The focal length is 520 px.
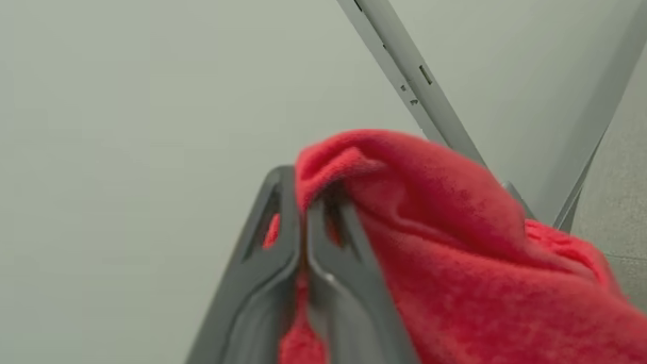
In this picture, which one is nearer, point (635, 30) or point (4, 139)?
point (4, 139)

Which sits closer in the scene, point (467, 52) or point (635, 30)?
point (467, 52)

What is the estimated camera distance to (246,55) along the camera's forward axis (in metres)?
0.621

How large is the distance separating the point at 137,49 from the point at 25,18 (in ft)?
0.368

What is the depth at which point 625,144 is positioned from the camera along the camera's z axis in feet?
2.097

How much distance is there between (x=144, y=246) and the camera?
1.783 ft

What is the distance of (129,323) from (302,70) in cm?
37.1

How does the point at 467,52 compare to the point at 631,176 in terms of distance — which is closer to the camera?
the point at 631,176

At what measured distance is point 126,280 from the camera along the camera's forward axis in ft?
1.742

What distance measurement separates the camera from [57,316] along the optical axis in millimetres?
489

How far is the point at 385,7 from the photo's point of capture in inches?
30.55

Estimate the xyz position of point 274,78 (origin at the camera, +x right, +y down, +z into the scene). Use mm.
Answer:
(-62, -132, 648)

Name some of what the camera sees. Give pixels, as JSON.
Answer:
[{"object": "red fabric", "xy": [521, 352]}]

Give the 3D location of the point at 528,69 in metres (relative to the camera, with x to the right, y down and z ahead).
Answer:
(0.383, -0.211, 0.983)

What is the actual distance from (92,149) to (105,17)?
137 mm

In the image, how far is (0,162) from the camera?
0.451 m

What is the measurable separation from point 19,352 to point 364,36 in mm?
573

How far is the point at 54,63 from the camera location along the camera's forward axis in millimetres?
478
